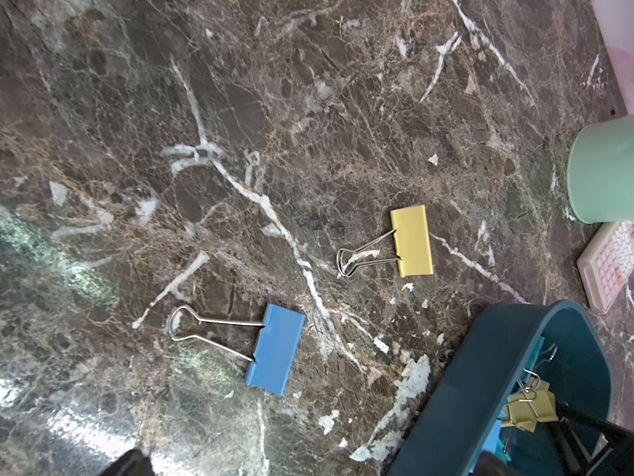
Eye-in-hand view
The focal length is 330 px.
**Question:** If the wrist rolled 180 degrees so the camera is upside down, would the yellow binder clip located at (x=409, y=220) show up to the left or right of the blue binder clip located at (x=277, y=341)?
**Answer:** left

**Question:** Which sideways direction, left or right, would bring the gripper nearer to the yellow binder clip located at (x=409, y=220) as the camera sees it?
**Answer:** right

